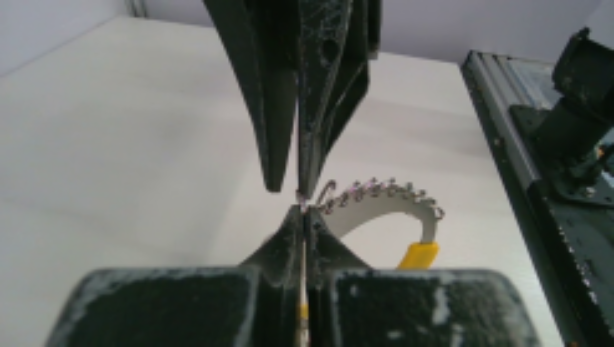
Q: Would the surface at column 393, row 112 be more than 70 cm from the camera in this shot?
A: nope
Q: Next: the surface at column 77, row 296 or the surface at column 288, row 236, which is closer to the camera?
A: The nearer to the camera, of the surface at column 77, row 296 and the surface at column 288, row 236, is the surface at column 77, row 296.
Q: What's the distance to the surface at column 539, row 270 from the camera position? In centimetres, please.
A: From the viewpoint of this photo, the surface at column 539, row 270 is 30.2 cm away.
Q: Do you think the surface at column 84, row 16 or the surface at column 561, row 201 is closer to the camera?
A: The nearer to the camera, of the surface at column 84, row 16 and the surface at column 561, row 201, is the surface at column 561, row 201.
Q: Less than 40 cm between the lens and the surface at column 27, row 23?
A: nope
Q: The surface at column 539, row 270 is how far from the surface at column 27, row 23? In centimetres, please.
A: The surface at column 27, row 23 and the surface at column 539, row 270 are 75.5 cm apart.
